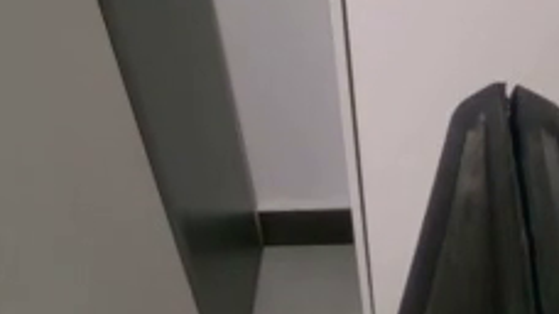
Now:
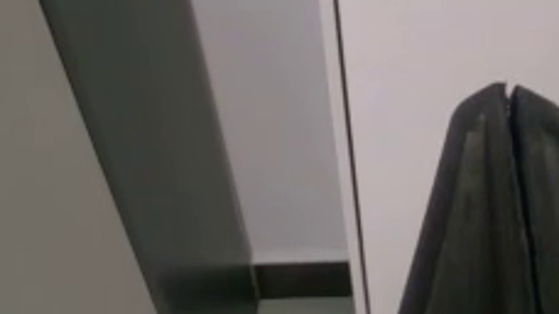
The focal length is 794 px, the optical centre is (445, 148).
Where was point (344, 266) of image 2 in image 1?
[346, 212]
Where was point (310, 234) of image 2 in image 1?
[312, 184]
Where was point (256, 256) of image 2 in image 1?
[260, 203]
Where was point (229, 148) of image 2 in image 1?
[235, 98]
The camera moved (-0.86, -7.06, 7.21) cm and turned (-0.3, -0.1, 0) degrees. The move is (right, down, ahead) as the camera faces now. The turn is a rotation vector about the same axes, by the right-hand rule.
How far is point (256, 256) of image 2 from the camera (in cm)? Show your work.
In image 1: (260, 203)
Lens distortion: small
Without the rotation = (260, 203) rotated by (0.3, 0.1, 0) degrees = (262, 199)
Parallax in y = 199 - 256 = -57 px
Pixels from centre = 199 - 148 = 51 px
Depth = (focal length * move down - pixels from centre * move ahead) / parallax = (794 * (-7.06) - 51 * 7.21) / (-57) = (-5605.64 - 367.71) / (-57) = -5973.35 / (-57) = 104.8 cm
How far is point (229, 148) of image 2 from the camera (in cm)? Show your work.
In image 1: (235, 98)
Lens distortion: small
Without the rotation = (235, 98) rotated by (0.3, 0.1, 0) degrees = (236, 94)
Parallax in y = 94 - 148 = -54 px
Pixels from centre = 94 - 148 = -54 px
Depth = (focal length * move down - pixels from centre * move ahead) / parallax = (794 * (-7.06) - (-54) * 7.21) / (-54) = (-5605.64 - (-389.34)) / (-54) = -5216.3 / (-54) = 96.6 cm
